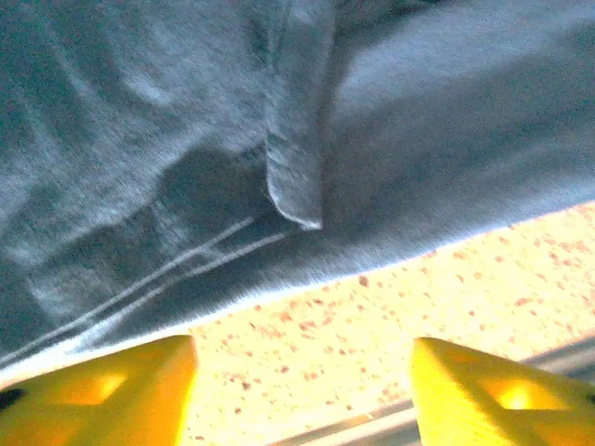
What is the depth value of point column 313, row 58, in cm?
About 10.3 cm
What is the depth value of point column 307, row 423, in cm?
About 15.6 cm
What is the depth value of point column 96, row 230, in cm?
About 11.4 cm
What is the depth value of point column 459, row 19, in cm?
About 10.9 cm
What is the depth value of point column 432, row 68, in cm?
About 11.5 cm
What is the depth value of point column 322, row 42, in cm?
About 10.1 cm
